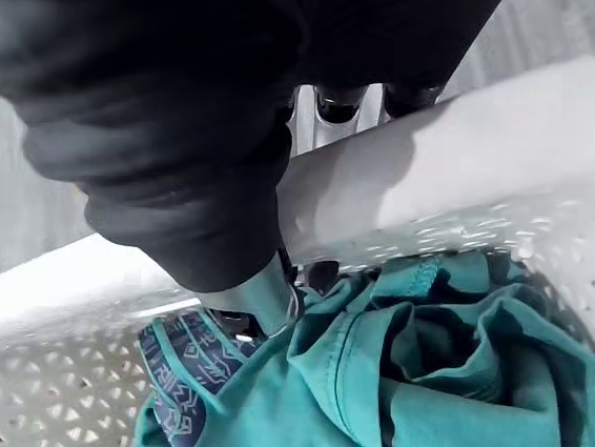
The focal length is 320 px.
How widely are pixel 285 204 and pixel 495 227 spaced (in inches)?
2.81

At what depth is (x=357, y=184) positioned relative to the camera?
0.07m

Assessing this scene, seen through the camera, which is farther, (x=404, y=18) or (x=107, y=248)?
(x=107, y=248)

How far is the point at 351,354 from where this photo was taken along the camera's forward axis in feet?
0.36

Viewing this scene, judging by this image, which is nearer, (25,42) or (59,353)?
(25,42)

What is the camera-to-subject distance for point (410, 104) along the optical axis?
0.330 feet

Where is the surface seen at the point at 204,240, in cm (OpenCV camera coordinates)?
(-1.8, 0.3, 6.0)

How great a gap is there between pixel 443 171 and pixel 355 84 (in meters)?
0.03

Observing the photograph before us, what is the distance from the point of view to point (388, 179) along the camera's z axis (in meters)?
0.07

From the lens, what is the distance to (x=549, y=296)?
0.365ft

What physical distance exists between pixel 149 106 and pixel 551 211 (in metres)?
0.11

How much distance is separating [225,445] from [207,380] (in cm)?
3.1

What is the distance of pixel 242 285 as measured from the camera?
0.07 metres

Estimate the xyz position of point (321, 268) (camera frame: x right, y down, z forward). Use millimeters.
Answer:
(9, 16, 116)

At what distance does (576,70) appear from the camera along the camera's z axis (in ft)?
0.21

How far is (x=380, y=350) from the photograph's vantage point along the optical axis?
107mm

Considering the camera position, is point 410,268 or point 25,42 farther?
point 410,268

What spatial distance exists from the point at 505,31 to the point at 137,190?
697 millimetres

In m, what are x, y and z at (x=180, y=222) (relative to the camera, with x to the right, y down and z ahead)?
(-0.021, 0.000, 0.055)

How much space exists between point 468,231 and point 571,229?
31 mm

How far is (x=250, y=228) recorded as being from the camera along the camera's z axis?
6.3cm

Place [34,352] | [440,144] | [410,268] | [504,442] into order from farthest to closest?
[34,352] > [410,268] > [504,442] > [440,144]

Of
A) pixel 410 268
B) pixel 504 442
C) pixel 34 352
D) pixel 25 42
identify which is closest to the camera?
pixel 25 42
